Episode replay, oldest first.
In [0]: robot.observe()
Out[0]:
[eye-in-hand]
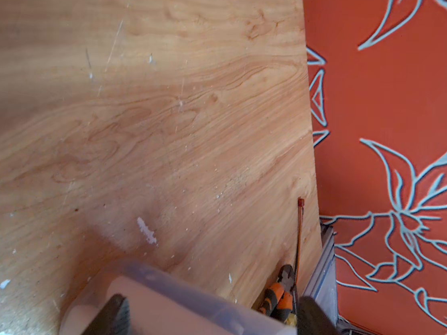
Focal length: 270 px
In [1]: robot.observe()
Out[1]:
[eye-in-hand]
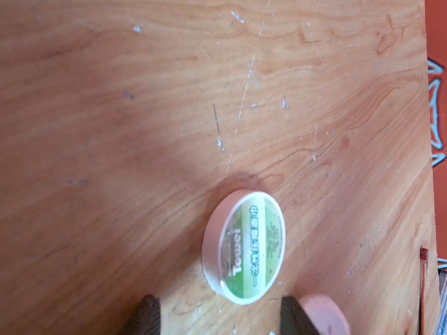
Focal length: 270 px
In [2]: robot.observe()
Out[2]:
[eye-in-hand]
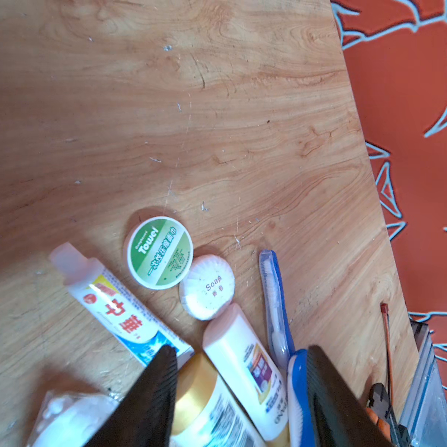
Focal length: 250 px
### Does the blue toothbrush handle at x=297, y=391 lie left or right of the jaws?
right

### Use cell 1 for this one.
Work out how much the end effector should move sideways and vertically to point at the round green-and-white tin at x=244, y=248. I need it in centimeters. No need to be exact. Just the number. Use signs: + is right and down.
1, -1

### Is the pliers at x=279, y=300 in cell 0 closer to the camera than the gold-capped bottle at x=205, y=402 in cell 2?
No.

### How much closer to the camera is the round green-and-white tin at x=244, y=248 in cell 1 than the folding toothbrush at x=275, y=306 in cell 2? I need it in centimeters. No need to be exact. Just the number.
12

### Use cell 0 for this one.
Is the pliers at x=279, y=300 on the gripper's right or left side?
right

